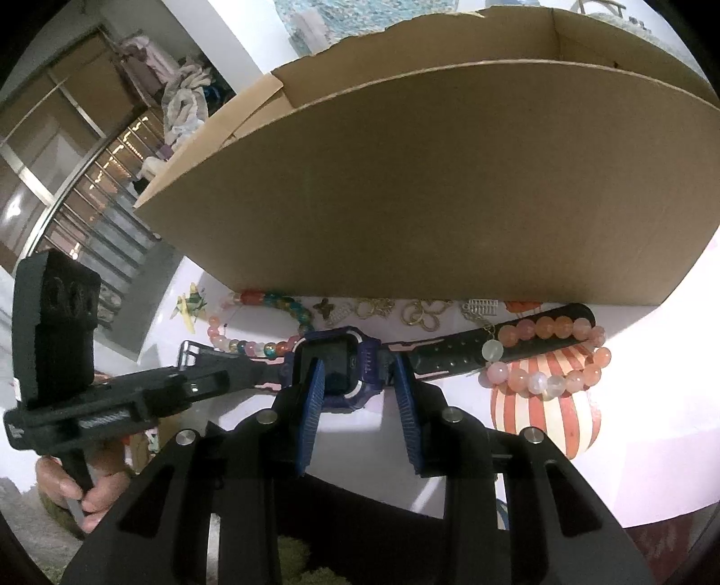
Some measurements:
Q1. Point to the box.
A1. <450, 202>

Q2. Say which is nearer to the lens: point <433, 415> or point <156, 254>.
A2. It looks like point <433, 415> is nearer.

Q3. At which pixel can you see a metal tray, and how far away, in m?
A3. I can't find the metal tray in this picture.

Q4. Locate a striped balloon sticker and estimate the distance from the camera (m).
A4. <540, 413>, 0.092 m

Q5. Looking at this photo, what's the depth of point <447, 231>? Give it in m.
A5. That's 0.089 m.

